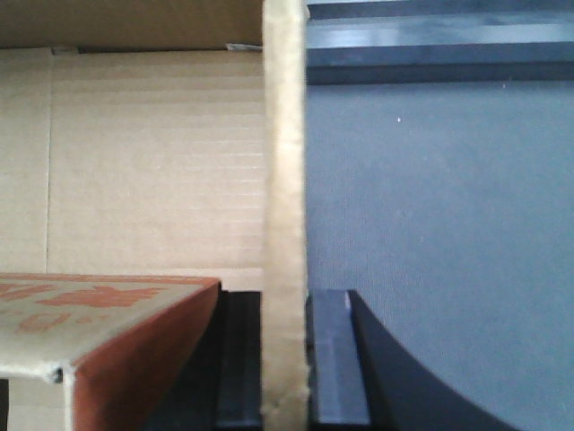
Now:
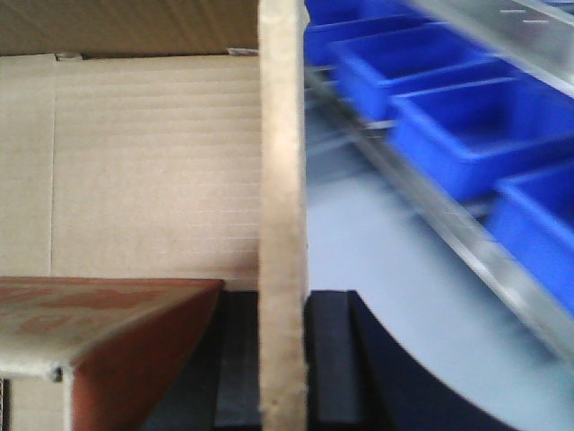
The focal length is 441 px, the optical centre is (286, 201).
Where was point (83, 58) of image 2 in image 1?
[80, 52]
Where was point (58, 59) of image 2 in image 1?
[54, 53]
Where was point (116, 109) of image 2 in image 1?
[113, 105]
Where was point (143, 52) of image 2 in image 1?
[140, 48]
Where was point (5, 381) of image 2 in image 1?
[3, 381]
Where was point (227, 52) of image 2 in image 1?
[225, 48]
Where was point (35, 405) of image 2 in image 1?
[35, 404]
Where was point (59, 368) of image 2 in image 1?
[60, 369]
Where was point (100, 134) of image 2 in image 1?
[97, 131]
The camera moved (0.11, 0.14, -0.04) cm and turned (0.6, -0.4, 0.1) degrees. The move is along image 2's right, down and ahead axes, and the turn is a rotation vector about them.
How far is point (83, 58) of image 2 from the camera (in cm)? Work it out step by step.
Match in image 1: (80, 52)
Lens distortion: small
Without the rotation = (80, 52) rotated by (-0.6, 0.4, -0.1) degrees = (84, 58)
Shift in x = 84 - 83 = 1 px, too small to triangulate
Estimated depth: about 29.1 cm
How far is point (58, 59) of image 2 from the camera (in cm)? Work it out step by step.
Match in image 1: (54, 53)
Lens distortion: small
Without the rotation = (54, 53) rotated by (-0.6, 0.4, -0.1) degrees = (58, 59)
Shift in x = 58 - 58 = 0 px, too small to triangulate
Estimated depth: about 29.5 cm
